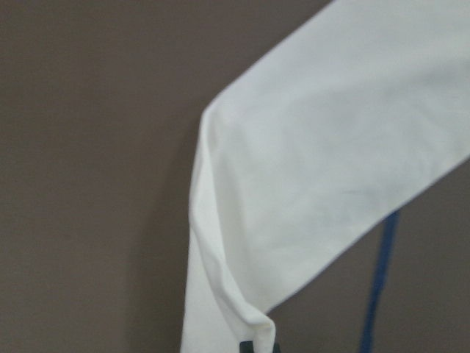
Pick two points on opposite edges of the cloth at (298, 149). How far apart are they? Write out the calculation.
Real span ≈ 12.7 cm
Opposite edges: (232, 82), (373, 225)
Span in the image = √((373 − 232)² + (225 − 82)²) = 201 px
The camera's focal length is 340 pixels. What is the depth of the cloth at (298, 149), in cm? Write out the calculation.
Distance from the camera = focal length × real span ÷ span in the image = 340 × 12.7 ÷ 201 = 21.5 cm
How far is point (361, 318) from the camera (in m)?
0.234
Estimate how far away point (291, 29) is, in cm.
18.9
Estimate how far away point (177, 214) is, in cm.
19.5
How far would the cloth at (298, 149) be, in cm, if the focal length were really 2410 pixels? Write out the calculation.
Distance from the camera = focal length × real span ÷ span in the image = 2410 × 12.7 ÷ 201 = 152.3 cm
